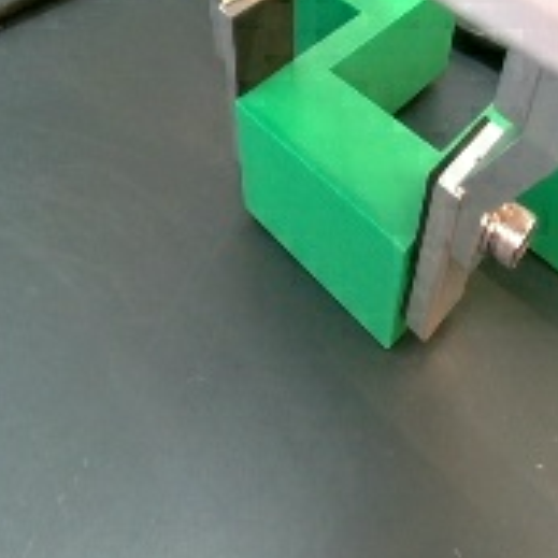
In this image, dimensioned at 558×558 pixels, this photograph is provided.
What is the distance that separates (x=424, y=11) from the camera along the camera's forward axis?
191mm

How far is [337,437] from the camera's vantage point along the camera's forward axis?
0.405ft

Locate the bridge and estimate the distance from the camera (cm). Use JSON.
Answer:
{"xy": [340, 175], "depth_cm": 13.8}

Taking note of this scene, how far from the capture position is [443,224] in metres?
0.115

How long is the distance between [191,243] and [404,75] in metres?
0.097

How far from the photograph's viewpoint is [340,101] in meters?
0.155

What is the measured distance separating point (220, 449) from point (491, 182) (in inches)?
3.04

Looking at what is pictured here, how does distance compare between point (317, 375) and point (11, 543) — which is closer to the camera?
point (11, 543)

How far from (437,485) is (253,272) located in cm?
7.0

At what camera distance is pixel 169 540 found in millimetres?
111

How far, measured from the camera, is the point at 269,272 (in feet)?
0.506

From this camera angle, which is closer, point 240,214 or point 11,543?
point 11,543

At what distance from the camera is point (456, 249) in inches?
4.66

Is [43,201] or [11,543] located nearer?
[11,543]

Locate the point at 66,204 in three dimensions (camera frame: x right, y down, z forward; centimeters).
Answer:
(-7.1, -1.8, 17.4)

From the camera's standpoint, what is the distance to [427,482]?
116mm

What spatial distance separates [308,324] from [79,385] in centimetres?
6.3

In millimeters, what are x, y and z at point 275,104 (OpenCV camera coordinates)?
(-1, -39, 153)
